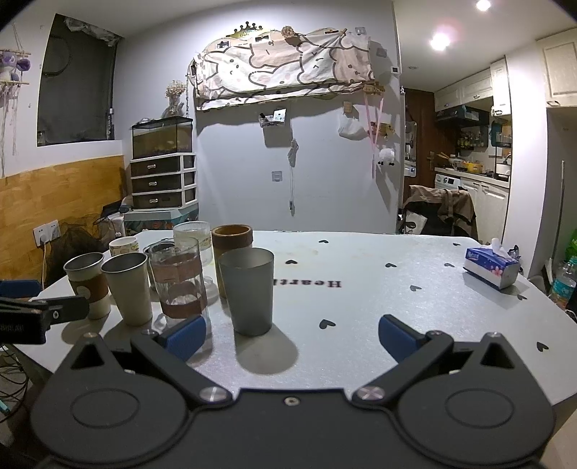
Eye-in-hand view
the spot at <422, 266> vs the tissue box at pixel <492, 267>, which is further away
The spot at <422, 266>.
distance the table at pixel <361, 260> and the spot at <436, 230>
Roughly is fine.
922 mm.
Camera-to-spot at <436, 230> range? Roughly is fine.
1312 mm.
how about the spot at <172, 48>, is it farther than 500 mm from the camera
Yes.
